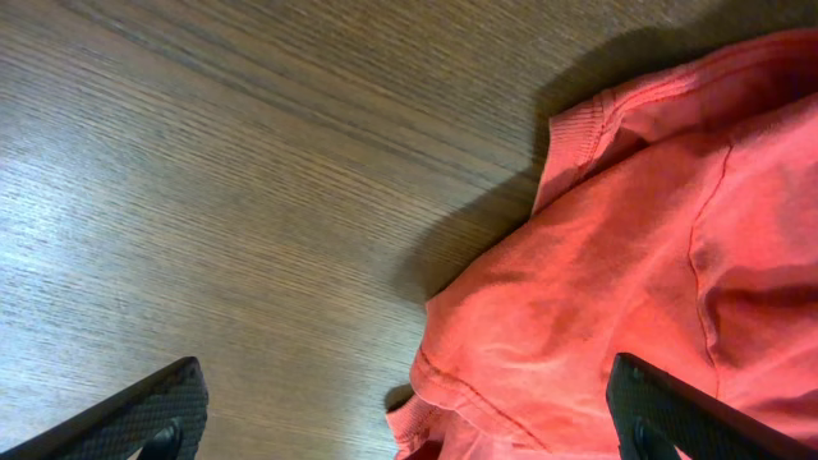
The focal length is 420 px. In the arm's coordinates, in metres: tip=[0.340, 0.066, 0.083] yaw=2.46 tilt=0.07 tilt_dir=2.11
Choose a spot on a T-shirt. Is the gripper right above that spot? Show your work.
T-shirt: pixel (720, 280)
Spot straight below the gripper: (393, 207)
Offset right in the picture: about 0.150 m
Offset up in the picture: about -0.034 m
Picture right, in the arm's axes = (cos(yaw), sin(yaw)) = (cos(2.46), sin(2.46)) = (-0.777, 0.630)
Picture up, in the arm's axes = (-sin(yaw), cos(yaw)) = (-0.630, -0.777)
Move = offset right * picture right + offset up * picture up = 0.150 * (-0.777, 0.630) + (-0.034) * (-0.630, -0.777) = (-0.095, 0.121) m
Target = tip + move = (0.340, 0.066) + (-0.095, 0.121) = (0.245, 0.187) m
Length of the move = sqrt((-0.095)^2 + 0.121^2) = 0.154 m
Lined up (within 0.02 m)? 0.154 >= 0.02, so no
